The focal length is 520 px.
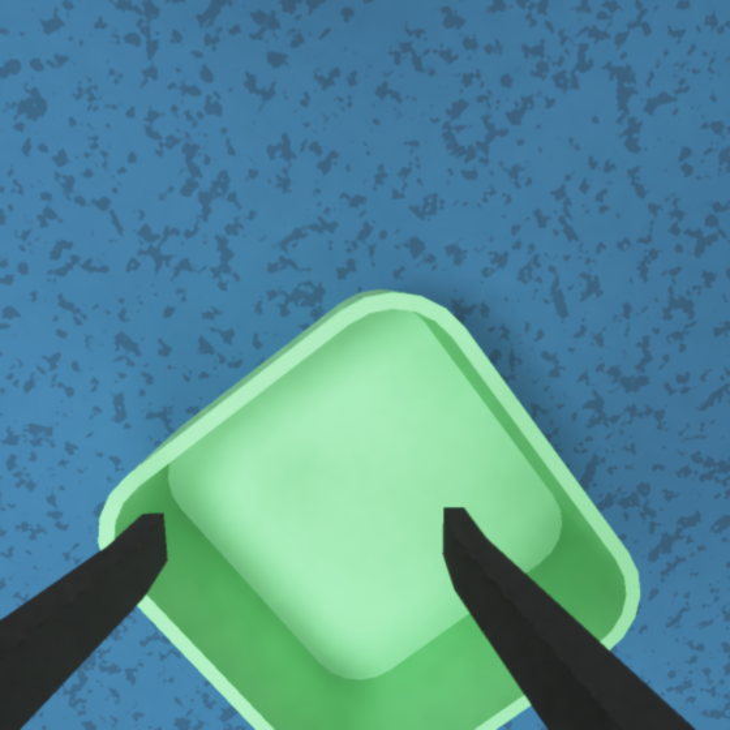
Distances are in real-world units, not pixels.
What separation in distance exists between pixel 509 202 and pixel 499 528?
0.134 meters

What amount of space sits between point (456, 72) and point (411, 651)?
9.35 inches

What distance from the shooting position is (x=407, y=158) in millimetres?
196

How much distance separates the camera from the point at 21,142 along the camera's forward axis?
0.189 m

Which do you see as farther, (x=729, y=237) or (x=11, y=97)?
(x=729, y=237)

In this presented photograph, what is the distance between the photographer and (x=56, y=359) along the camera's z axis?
7.95 inches

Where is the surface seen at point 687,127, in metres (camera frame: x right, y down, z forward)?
(0.124, -0.092, 0.198)

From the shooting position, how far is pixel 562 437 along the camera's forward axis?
217 millimetres

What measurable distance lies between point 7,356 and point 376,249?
150 millimetres

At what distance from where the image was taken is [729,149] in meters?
0.200

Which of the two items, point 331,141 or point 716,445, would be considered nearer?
point 331,141

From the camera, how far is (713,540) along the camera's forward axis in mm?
228

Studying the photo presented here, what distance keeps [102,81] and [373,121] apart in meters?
0.099

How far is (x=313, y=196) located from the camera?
19.6 cm

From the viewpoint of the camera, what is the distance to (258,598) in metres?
0.217

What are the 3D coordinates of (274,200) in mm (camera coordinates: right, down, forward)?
(-34, -63, 196)

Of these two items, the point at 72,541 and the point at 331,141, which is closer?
the point at 331,141
